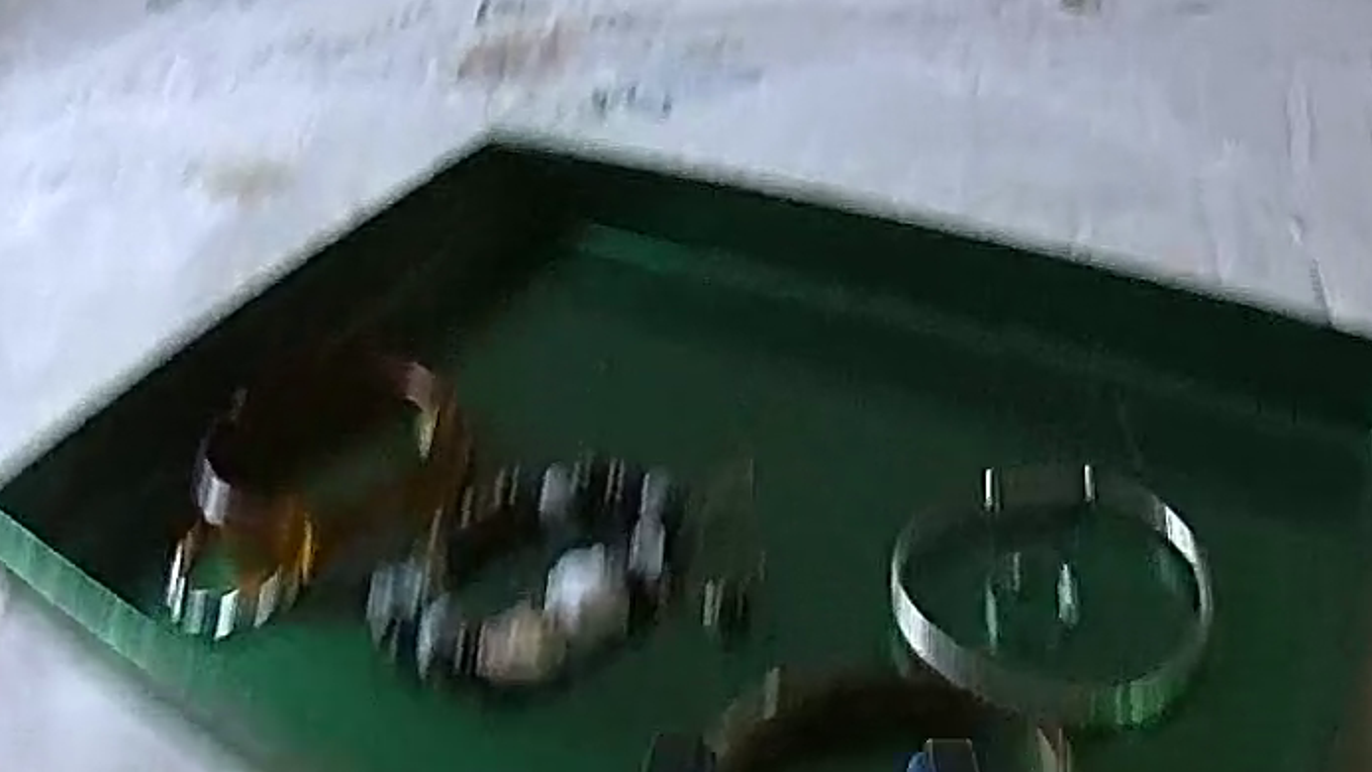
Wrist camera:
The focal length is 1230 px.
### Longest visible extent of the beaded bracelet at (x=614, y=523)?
0.076m

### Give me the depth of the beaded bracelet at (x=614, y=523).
0.276m

